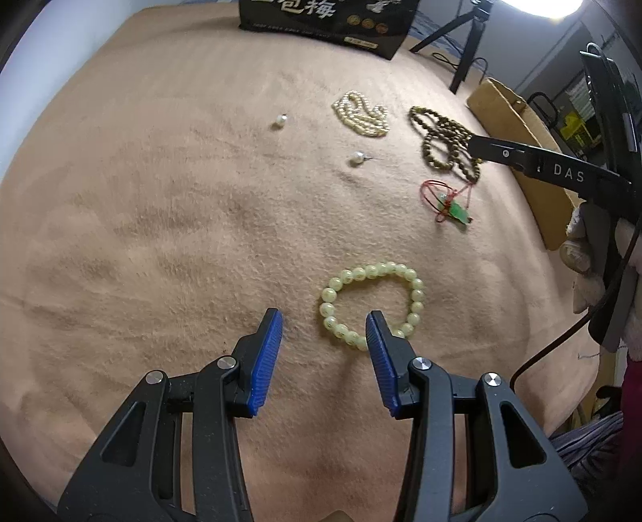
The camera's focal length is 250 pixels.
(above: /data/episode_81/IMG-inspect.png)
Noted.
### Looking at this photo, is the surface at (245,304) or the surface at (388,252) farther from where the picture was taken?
the surface at (388,252)

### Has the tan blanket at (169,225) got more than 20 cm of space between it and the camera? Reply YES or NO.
NO

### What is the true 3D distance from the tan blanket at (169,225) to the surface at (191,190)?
2.6 cm

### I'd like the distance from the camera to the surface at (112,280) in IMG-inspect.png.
10.2 cm

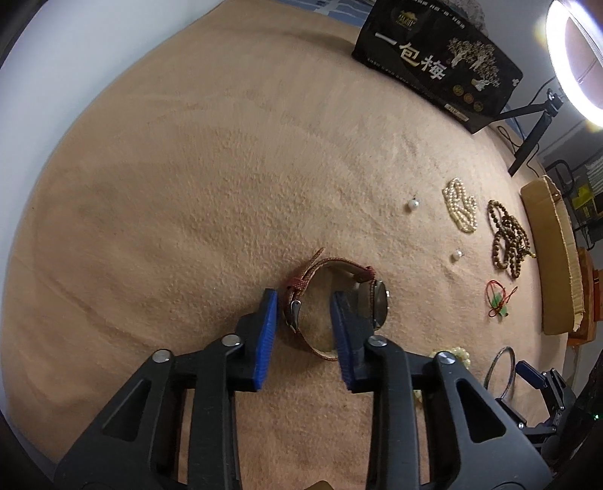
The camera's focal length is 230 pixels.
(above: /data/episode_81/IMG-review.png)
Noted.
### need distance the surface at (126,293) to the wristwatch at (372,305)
14.6 cm

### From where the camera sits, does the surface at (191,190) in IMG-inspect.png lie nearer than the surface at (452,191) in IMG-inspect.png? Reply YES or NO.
YES

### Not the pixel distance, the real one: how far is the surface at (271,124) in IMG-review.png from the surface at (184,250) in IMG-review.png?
11.5 cm

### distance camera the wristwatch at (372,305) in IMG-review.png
12.4 cm

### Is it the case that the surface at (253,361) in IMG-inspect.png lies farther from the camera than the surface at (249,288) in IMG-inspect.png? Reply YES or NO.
NO

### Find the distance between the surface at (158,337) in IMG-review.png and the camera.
10.5 cm

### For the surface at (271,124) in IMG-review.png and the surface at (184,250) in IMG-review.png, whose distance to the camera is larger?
the surface at (271,124) in IMG-review.png

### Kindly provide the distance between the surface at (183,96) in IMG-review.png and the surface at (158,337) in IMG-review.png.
19.1 cm

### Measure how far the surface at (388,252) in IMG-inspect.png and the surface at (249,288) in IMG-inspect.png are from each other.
8.6 cm

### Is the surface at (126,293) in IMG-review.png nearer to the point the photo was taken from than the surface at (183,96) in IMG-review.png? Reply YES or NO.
YES

